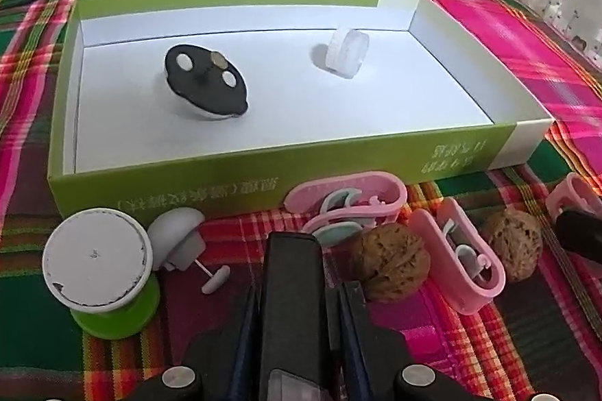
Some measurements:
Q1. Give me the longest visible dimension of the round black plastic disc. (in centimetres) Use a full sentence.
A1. Taking its longest dimension, the round black plastic disc measures about 4.6 centimetres.

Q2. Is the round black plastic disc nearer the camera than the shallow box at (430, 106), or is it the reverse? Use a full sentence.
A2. Of the round black plastic disc and the shallow box at (430, 106), nearest the camera position is the round black plastic disc.

